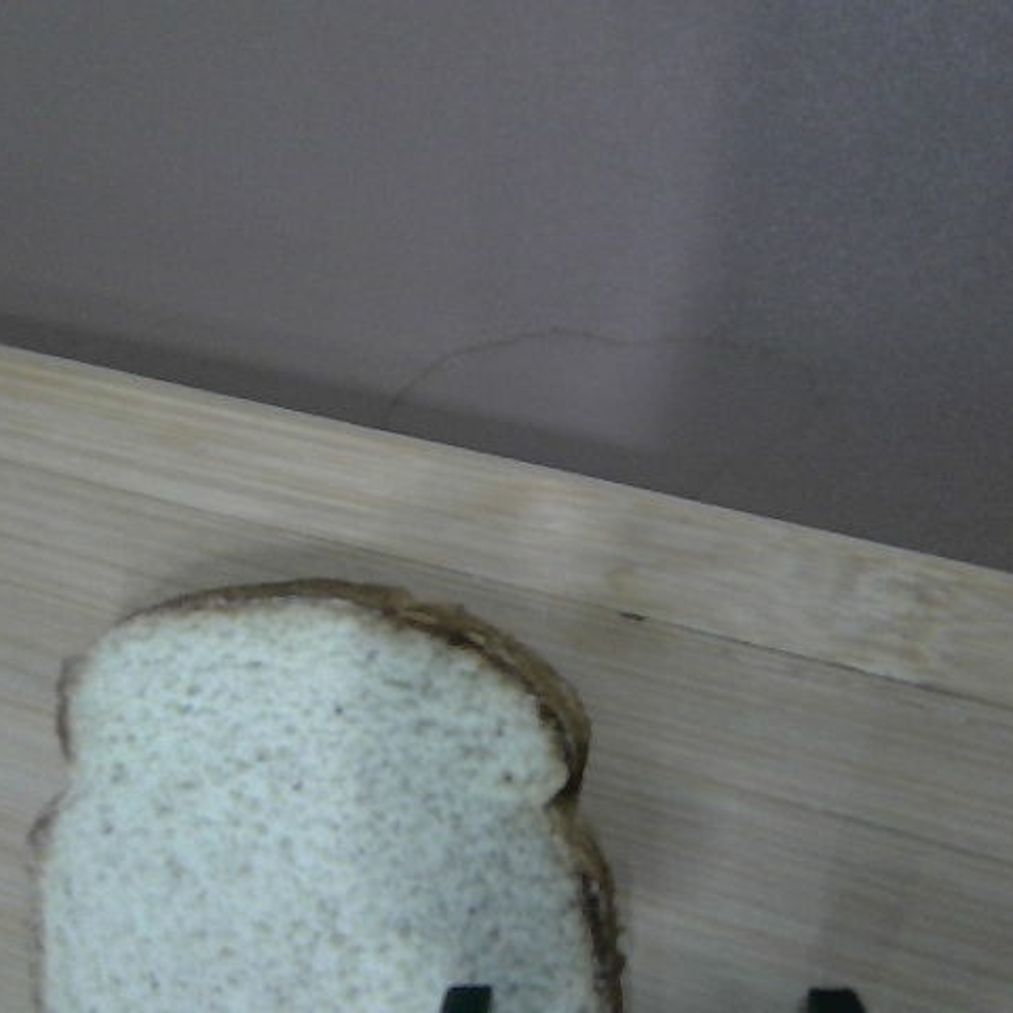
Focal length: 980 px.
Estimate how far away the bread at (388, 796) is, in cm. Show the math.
Real size ≈ 8.8 cm
Edge pixels: (62, 796), (575, 796)
Size in pixels = 575 − 62 = 513 px
Depth = focal length × real size ÷ size in pixels = 980 × 8.8 ÷ 513 = 16.8 cm
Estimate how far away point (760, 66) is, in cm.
16.3
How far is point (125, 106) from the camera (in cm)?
19.1
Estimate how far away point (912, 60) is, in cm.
15.7
